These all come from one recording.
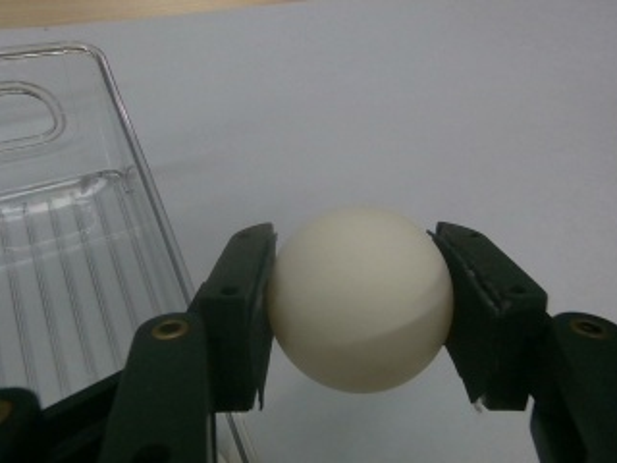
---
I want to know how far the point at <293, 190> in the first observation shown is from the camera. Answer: 23.0 cm or so.
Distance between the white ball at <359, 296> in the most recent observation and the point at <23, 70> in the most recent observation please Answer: Around 25.4 cm.
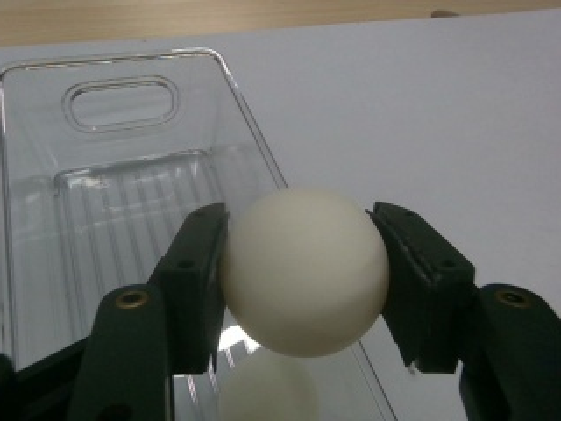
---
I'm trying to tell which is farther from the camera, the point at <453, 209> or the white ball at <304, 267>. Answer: Farther: the point at <453, 209>
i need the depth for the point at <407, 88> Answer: I'd say 32.5 cm.
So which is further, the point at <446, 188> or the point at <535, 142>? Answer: The point at <535, 142>, I'd say.
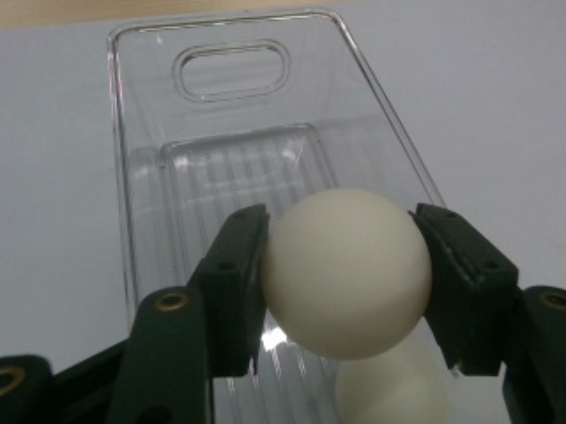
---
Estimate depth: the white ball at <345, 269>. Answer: Roughly 6.8 cm from the viewpoint.
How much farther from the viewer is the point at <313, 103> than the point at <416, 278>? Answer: It's 17.1 cm farther away.
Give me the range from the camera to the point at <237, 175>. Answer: That's 21.1 cm.
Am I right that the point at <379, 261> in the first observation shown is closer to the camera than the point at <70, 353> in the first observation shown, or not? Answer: yes
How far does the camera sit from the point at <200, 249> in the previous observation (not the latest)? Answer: Approximately 7.4 cm.
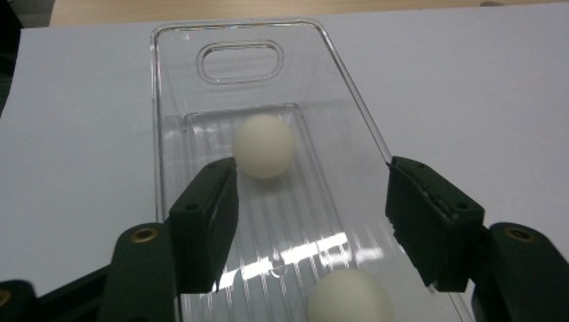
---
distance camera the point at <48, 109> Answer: The depth is 21.0 cm.
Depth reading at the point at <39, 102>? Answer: It's roughly 21.2 cm from the lens.
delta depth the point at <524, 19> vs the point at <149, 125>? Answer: The point at <524, 19> is 13.8 cm farther back.
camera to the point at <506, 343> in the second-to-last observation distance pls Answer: That's 6.3 cm.
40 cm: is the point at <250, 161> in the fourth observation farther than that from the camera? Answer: no
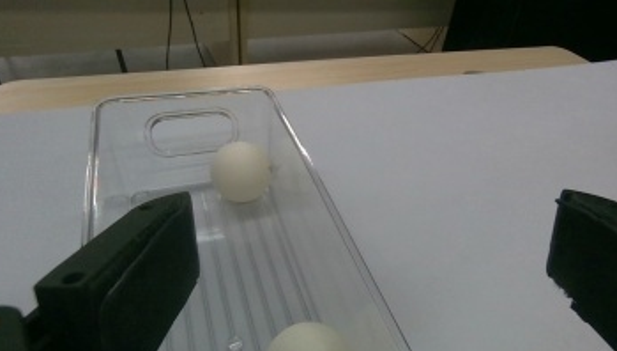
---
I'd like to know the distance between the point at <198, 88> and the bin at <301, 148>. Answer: Straight line: 24.9 cm.
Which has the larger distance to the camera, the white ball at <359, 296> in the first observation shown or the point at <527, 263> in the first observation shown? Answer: Probably the point at <527, 263> in the first observation shown.
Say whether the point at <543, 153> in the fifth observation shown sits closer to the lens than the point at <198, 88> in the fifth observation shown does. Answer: yes
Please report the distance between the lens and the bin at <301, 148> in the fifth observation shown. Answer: Around 20.2 cm.
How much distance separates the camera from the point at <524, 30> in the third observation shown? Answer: 29.4 cm.
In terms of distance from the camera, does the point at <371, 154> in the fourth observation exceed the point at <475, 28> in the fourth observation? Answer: no
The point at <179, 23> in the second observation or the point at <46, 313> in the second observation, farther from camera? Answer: The more distant is the point at <179, 23> in the second observation.
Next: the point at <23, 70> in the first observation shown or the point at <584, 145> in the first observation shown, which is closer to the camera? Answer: The nearer one is the point at <23, 70> in the first observation shown.
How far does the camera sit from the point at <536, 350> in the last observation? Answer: I'd estimate 20.2 cm.
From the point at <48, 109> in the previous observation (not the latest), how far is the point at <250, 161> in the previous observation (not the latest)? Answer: Somewhere around 15.9 cm.
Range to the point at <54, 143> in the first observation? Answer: The point at <54, 143> in the first observation sits about 21.3 cm away.
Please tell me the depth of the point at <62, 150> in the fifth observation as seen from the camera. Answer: It's about 29.4 cm away.
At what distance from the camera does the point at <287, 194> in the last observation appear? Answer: Roughly 27.1 cm.
